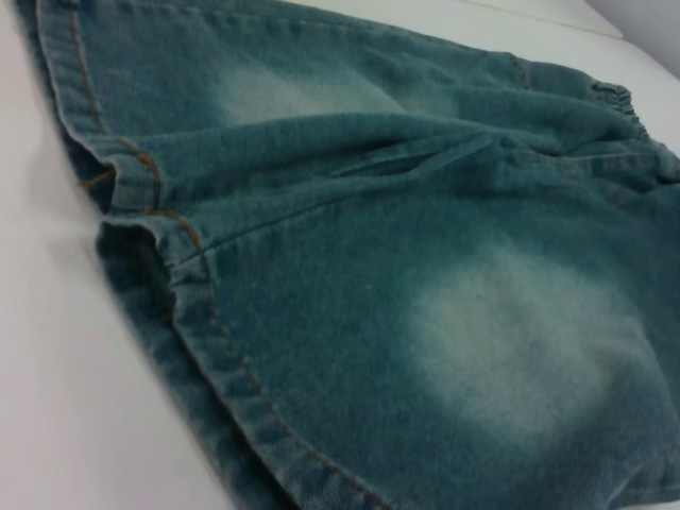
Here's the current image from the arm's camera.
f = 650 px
Let me know how far beyond the surface at (x=43, y=354) the surface at (x=230, y=67) sits along the viewing direction. I need it in mm. Tell me briefly.
=> Something like 162 millimetres.
Need depth of the surface at (x=349, y=332) from the camera. I need it in mm. Tell me briefly.
=> Maybe 250 millimetres.
Is the surface at (x=618, y=449) less than 100 millimetres out from the lens?
=> No
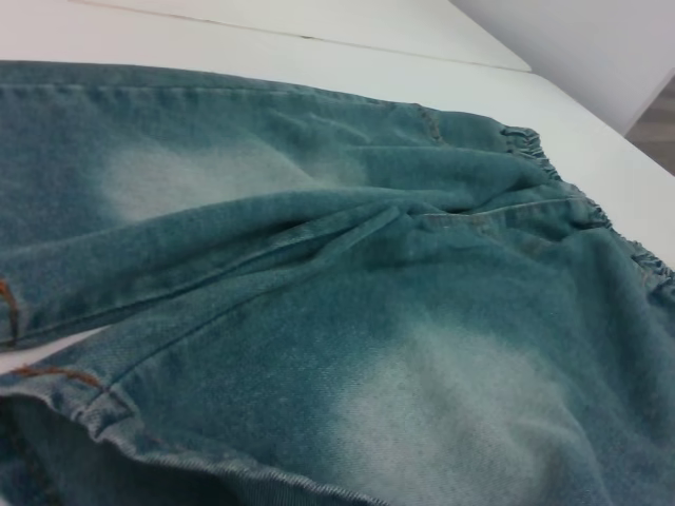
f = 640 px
Let me know how far beyond the surface at (x=204, y=161) the surface at (x=673, y=287) sits along the viewing direction. I need it in mm. Tell me briefly.
=> Something like 118 millimetres.
Need depth of the surface at (x=251, y=292) from the camera. I need it in mm. Tell me briefly.
=> Maybe 272 millimetres.
Is the surface at (x=338, y=226) less than 200 millimetres out from the lens?
=> No
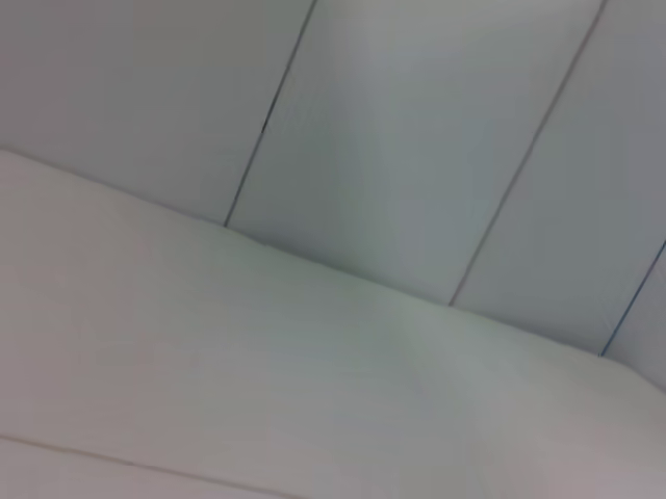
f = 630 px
Let me know how far beyond the surface at (x=313, y=129) the surface at (x=530, y=307) sits along the viewing direction. I need it in mm. Tell me briefly.
=> Something like 186 millimetres.
Need depth of the surface at (x=208, y=436) from the camera. I need it in mm. Tell me briefly.
=> Maybe 400 millimetres.
Is the surface at (x=111, y=169) less than 530 millimetres out from the lens?
=> No
